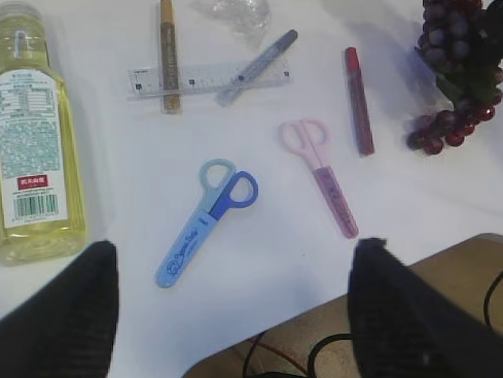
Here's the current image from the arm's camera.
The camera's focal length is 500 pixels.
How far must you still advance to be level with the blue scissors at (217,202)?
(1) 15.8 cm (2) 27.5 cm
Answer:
2
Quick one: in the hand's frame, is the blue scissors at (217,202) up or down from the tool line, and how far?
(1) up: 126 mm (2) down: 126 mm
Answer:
2
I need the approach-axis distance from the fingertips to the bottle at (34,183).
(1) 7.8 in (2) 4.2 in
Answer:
1
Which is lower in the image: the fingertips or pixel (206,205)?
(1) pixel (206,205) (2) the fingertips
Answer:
2
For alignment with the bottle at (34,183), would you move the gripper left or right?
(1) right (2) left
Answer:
2
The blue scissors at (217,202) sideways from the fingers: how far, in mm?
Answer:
left: 11 mm
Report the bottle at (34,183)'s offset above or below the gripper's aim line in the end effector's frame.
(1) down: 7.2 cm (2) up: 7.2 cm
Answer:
1
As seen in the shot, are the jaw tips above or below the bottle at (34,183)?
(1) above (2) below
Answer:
2
